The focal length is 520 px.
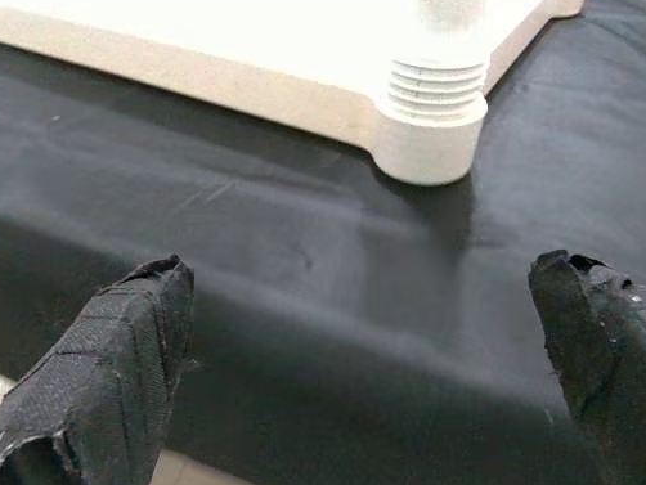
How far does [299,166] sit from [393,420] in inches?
5.51

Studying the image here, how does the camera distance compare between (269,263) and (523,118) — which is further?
(523,118)

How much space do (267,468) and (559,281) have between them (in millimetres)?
155

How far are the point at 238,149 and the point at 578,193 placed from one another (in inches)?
6.87

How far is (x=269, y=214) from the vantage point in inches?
9.23

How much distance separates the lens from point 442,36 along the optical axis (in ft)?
0.69

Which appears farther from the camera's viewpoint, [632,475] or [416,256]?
[416,256]

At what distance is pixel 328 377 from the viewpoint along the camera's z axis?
0.18m

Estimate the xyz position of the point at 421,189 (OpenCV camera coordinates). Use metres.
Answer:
(0.048, -0.026, 0.250)

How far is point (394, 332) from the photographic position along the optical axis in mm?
181

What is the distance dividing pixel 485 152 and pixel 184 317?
22.2 centimetres

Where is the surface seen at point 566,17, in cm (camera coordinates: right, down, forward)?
(22.9, -21.1, 47.7)

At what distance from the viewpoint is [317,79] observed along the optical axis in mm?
277

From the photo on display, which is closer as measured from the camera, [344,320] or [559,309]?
[559,309]

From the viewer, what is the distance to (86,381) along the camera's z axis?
0.211ft

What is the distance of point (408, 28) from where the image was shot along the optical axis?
0.718ft

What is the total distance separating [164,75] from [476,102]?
0.20 meters

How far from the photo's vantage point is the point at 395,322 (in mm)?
184

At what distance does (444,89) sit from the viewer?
0.715 feet

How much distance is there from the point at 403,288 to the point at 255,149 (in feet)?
0.42

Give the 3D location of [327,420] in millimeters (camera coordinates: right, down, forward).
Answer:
(2, 63, 185)

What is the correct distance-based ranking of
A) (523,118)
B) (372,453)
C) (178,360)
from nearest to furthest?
(178,360) < (372,453) < (523,118)

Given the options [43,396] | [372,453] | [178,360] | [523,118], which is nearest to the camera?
[43,396]
